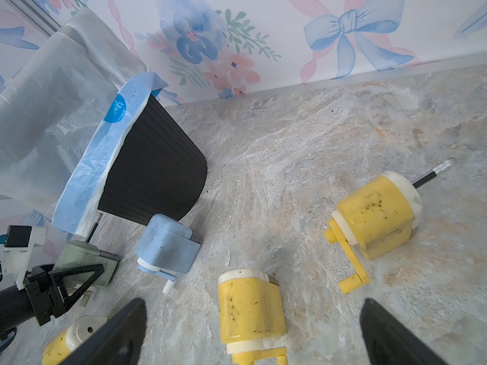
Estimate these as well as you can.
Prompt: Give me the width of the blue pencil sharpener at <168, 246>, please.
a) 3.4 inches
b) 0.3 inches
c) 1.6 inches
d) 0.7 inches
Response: a

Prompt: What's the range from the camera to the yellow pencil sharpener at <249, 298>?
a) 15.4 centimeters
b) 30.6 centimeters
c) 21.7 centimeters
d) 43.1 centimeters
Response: c

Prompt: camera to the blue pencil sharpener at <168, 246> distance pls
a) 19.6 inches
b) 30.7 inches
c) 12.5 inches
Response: c

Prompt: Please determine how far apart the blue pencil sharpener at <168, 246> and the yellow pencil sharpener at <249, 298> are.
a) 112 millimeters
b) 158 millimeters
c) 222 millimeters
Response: b

